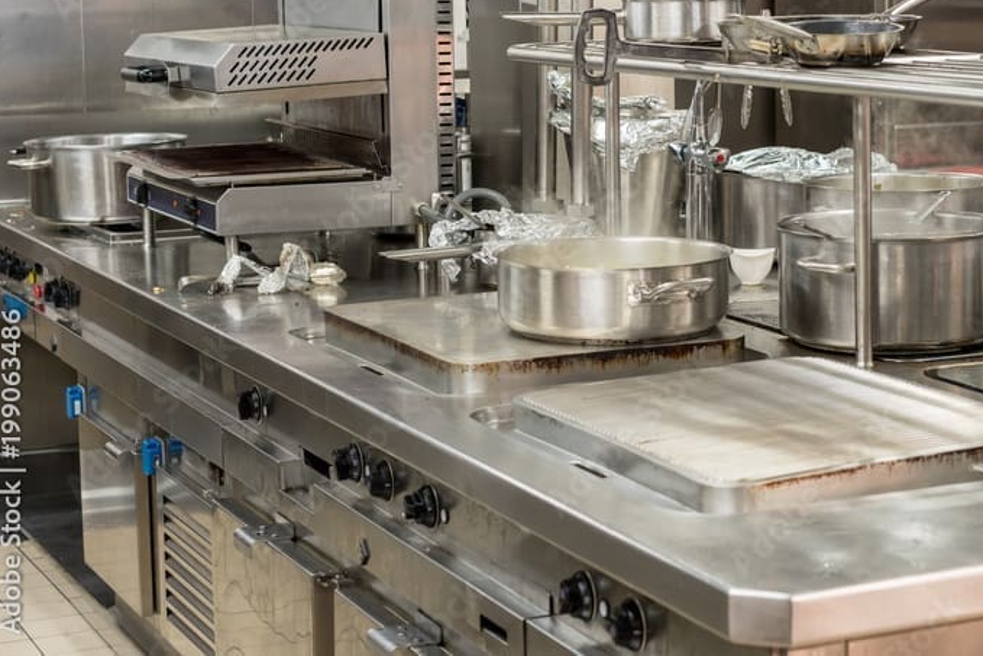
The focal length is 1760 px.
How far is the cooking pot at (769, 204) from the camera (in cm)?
318.2
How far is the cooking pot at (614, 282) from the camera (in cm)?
258.4
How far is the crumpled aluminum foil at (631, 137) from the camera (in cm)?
348.4
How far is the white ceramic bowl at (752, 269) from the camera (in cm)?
317.8
